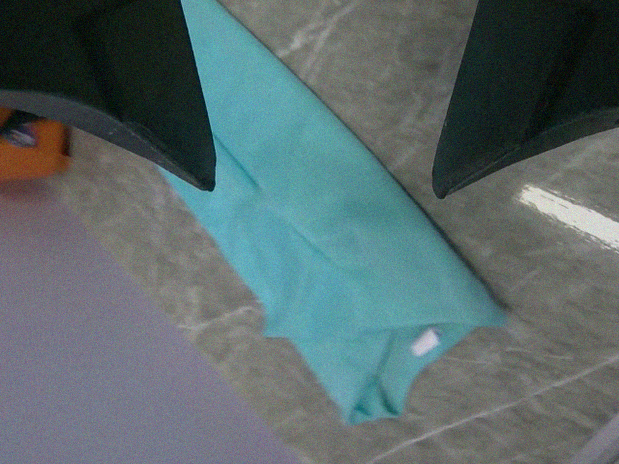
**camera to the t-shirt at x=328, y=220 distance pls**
0.376 m

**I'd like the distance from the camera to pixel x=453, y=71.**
0.303 m

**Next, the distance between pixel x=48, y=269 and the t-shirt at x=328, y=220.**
0.505 m

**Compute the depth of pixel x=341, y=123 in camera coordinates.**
0.365 m

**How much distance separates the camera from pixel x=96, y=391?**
0.458 m

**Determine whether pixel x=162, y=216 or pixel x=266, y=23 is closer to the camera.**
pixel x=266, y=23

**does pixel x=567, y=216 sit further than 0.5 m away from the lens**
no

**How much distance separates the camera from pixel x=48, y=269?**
0.608 m

